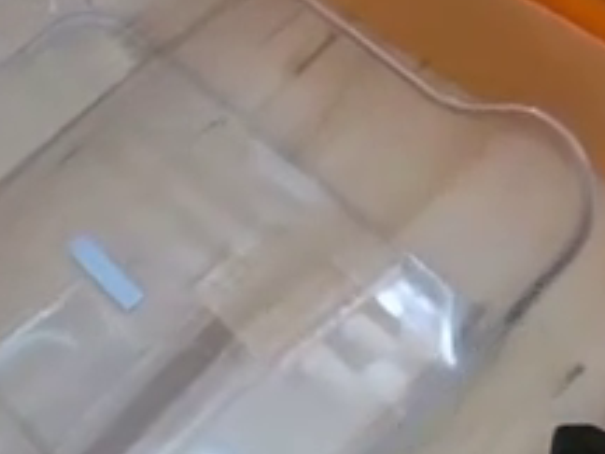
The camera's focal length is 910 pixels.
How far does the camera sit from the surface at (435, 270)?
Close to 34.9 cm.

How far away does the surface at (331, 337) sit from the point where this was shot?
I'd estimate 33.7 cm.

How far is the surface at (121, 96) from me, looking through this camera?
Depth: 38.7 cm.

